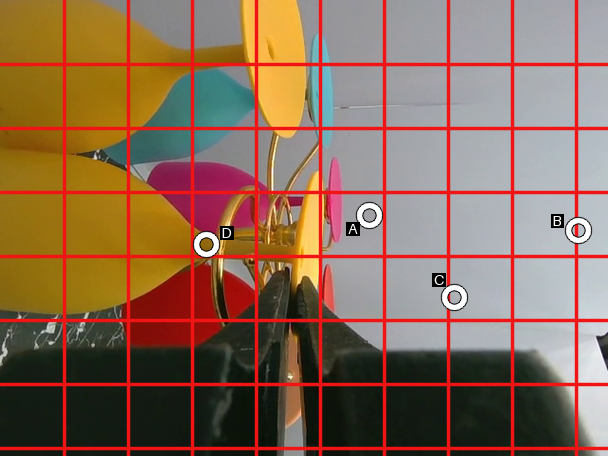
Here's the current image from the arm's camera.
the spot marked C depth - 0.944 metres
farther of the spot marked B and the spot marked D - the spot marked B
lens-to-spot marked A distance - 0.693 metres
